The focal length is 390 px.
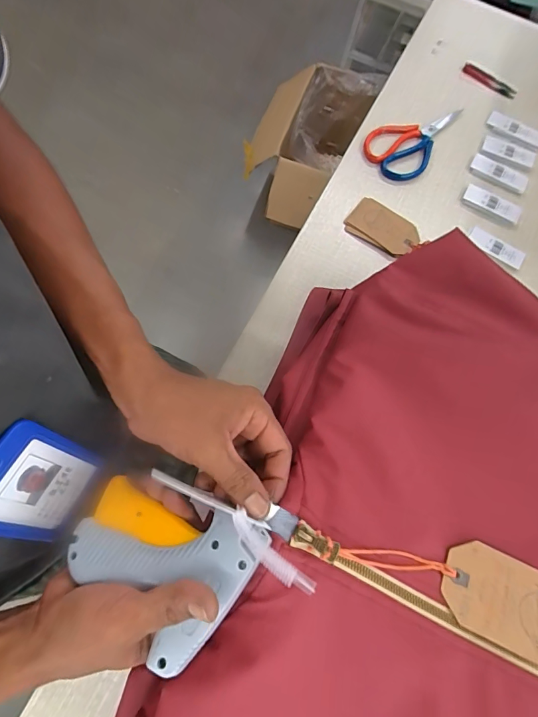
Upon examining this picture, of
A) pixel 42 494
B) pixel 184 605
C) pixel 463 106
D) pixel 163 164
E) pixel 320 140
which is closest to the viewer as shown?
pixel 184 605

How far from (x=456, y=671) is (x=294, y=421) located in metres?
0.200

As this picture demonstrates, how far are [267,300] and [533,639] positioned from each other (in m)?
0.419

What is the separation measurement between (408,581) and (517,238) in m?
0.516

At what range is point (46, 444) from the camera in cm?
25.8

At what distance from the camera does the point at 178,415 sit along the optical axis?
257mm

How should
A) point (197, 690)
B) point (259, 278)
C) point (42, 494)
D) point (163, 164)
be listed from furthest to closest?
point (163, 164) → point (259, 278) → point (42, 494) → point (197, 690)

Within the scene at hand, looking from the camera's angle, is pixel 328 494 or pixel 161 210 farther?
pixel 161 210

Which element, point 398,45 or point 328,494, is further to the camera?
point 398,45

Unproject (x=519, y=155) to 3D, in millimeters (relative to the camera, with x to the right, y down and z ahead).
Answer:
(394, -320, 615)

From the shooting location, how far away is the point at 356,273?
549mm

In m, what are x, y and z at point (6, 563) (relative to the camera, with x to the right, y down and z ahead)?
(-0.177, 0.138, 0.263)

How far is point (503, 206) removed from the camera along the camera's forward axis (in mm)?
587

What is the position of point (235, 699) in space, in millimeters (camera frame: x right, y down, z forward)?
(-21, 210, 241)

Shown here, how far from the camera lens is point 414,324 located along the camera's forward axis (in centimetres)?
34.6

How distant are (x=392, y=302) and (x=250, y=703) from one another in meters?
0.315

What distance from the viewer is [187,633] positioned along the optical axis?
0.744ft

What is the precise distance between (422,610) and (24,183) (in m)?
0.400

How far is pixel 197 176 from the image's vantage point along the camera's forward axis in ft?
5.778

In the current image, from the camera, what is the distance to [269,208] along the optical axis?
1.219m

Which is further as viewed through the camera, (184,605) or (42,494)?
(42,494)

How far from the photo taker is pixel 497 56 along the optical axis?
2.319 ft

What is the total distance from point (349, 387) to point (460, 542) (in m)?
0.142
